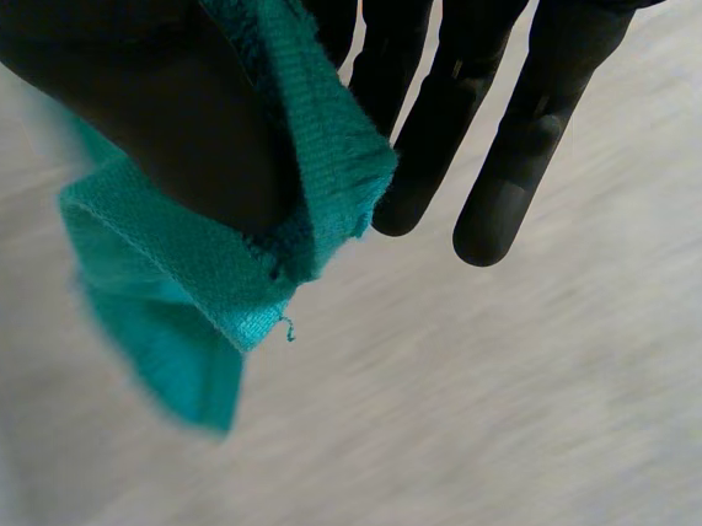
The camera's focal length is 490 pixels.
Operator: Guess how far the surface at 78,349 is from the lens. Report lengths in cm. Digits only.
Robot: 48.5
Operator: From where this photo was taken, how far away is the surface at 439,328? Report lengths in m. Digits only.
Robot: 0.524
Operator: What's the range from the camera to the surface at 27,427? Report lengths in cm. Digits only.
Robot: 46.8
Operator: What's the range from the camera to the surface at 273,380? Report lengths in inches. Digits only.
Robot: 19.6
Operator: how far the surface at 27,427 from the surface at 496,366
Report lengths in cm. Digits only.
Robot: 48.0
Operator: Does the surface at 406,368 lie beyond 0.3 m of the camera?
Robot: Yes
